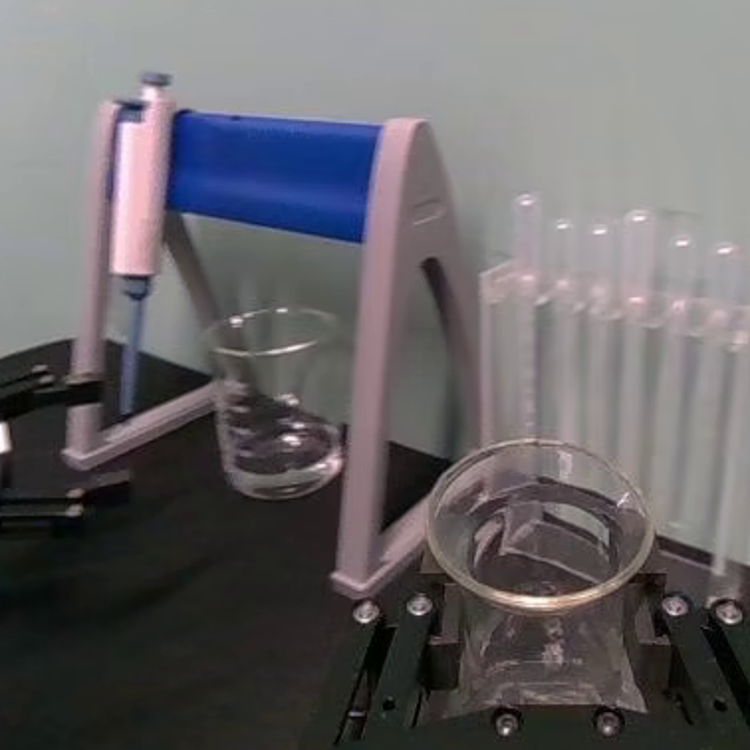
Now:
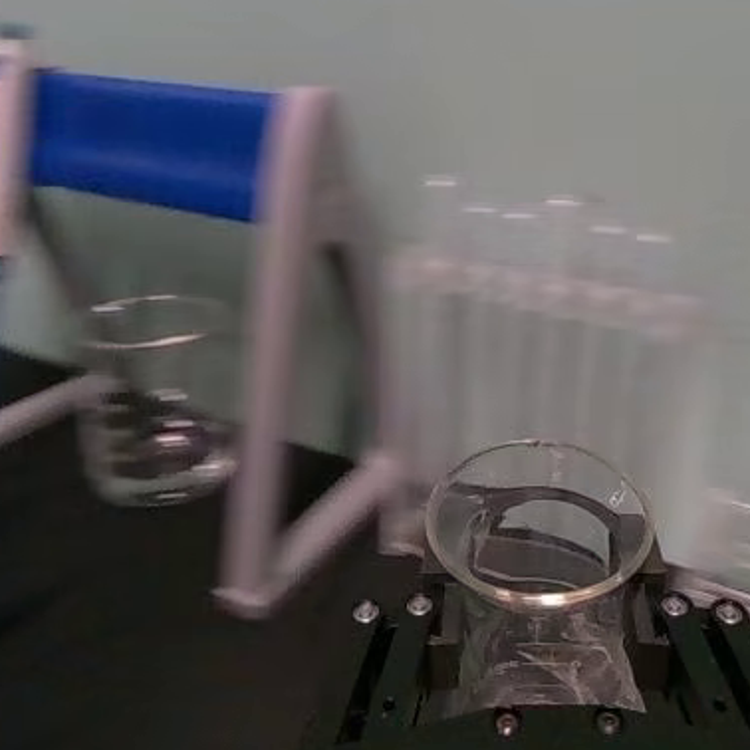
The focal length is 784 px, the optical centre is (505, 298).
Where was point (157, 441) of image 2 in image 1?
[283, 440]
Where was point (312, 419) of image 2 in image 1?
[418, 423]
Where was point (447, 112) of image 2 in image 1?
[535, 135]
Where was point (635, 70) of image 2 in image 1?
[709, 90]
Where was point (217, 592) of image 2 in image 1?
[334, 575]
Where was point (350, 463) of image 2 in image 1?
[452, 464]
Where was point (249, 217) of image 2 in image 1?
[358, 237]
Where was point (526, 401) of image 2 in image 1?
[613, 407]
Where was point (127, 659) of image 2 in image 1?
[252, 629]
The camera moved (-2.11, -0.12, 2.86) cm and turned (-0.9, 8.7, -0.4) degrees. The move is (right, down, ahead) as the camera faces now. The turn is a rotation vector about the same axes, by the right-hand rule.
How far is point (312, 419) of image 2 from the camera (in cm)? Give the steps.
Same point in image 1: (418, 423)
Lens distortion: small
Without the rotation = (418, 423) rotated by (0.9, -8.7, 0.4) degrees = (294, 413)
Disparity in x = 294 - 312 = -18 px
Pixels from centre = 294 - 505 = -211 px
Depth = (focal length * move right - pixels from centre * move ahead) / disparity = (784 * (-2.11) - (-211) * 2.86) / (-18) = (-1654.24 - (-603.46)) / (-18) = -1050.78 / (-18) = 58.4 cm
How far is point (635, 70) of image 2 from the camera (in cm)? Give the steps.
Same point in image 1: (709, 90)
Lens distortion: small
Without the rotation = (709, 90) rotated by (0.9, -8.7, 0.4) degrees = (588, 84)
Disparity in x = 588 - 635 = -47 px
Pixels from centre = 588 - 505 = 83 px
Depth = (focal length * move right - pixels from centre * move ahead) / disparity = (784 * (-2.11) - 83 * 2.86) / (-47) = (-1654.24 - 237.38) / (-47) = -1891.62 / (-47) = 40.2 cm
